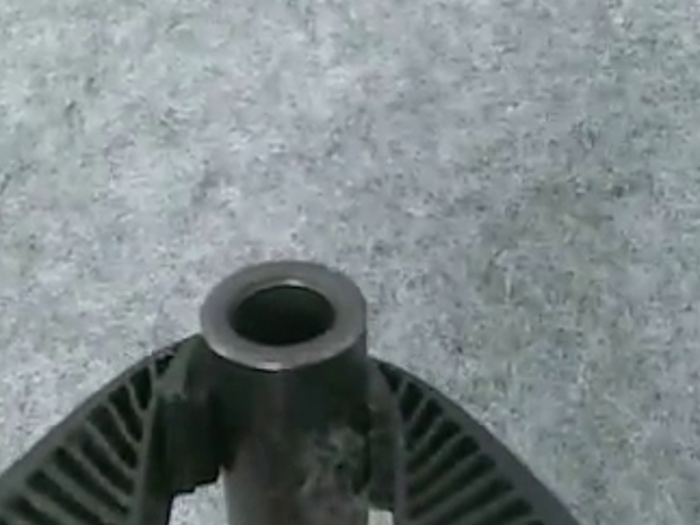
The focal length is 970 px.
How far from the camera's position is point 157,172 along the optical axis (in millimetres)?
271

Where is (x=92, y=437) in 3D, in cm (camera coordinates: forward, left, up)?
(11.0, 2.9, -1.9)

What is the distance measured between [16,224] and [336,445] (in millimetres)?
181

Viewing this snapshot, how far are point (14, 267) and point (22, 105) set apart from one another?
5.1 centimetres

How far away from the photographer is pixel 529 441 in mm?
231

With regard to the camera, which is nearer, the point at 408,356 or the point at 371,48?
the point at 408,356

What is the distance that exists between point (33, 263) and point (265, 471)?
168 mm

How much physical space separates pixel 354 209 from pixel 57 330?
8.5 centimetres

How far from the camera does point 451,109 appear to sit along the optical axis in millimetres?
263

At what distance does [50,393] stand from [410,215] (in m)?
0.10

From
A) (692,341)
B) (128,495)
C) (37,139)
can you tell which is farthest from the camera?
(37,139)

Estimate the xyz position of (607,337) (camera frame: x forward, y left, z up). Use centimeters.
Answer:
(23.6, -6.2, -1.8)

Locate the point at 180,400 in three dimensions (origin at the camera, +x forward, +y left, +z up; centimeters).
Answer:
(11.7, 2.0, -1.6)

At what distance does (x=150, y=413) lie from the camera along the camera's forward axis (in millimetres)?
115

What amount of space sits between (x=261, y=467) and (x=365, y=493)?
0.01 m

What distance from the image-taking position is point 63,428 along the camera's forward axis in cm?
11.0

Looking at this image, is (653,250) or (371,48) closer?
(653,250)

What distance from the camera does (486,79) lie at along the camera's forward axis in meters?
0.26

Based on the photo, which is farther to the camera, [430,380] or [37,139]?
[37,139]

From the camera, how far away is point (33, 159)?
0.918 ft

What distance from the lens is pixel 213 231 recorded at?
26.2 cm

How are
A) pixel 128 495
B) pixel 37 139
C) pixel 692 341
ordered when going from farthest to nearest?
pixel 37 139, pixel 692 341, pixel 128 495

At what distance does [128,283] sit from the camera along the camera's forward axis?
261 millimetres
